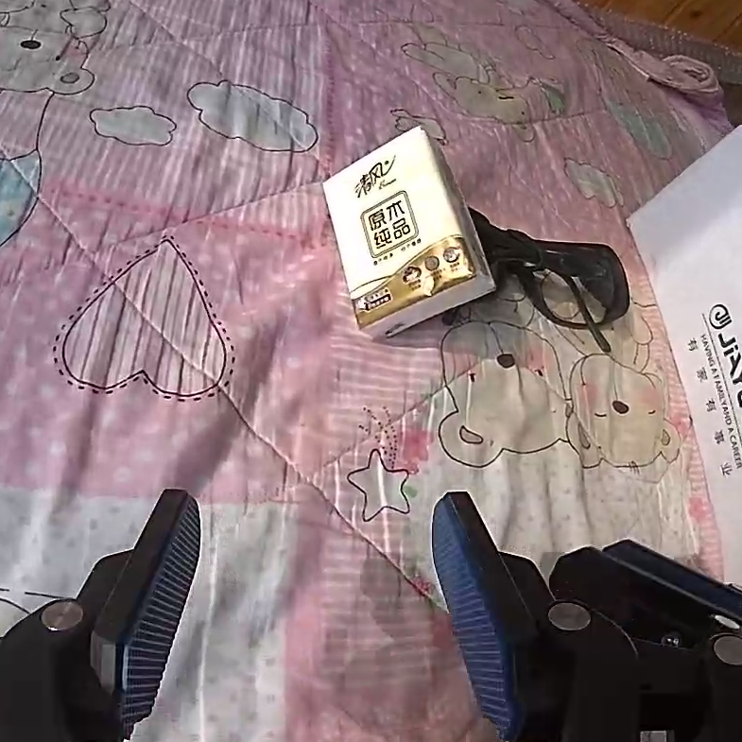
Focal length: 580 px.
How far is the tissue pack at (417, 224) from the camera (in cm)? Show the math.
True size ~ 5.6 cm
Endpoints: (341, 257), (466, 204)
Size in pixels = sqrt((466 - 341)**2 + (257 - 204)**2) = 136 px
Depth = focal length * true size / size in pixels = 580 * 5.6 / 136 = 23.9 cm
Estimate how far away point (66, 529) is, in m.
0.162
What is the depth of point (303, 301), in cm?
23.0
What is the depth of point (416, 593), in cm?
19.8
